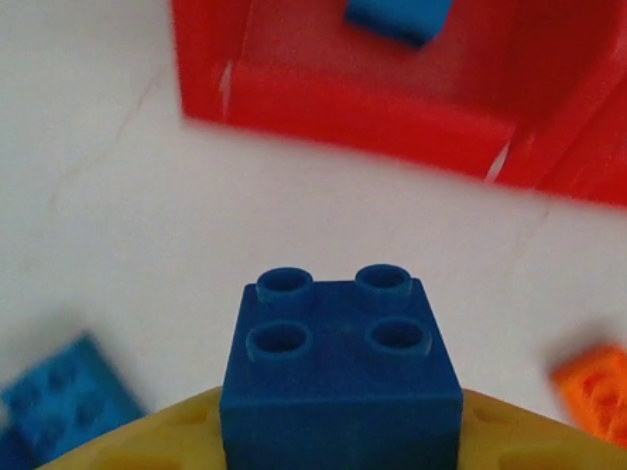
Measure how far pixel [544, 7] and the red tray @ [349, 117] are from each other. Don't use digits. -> eight centimetres
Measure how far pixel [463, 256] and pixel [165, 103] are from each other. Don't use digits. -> thirteen centimetres
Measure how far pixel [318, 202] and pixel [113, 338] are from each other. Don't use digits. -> ten centimetres
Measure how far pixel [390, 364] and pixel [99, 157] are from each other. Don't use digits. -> seventeen centimetres
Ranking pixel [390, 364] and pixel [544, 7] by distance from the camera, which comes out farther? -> pixel [544, 7]
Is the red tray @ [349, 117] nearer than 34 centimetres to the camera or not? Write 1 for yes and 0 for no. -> 1
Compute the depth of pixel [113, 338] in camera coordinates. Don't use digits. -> twenty-two centimetres
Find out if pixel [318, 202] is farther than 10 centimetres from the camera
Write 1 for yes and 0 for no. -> 1
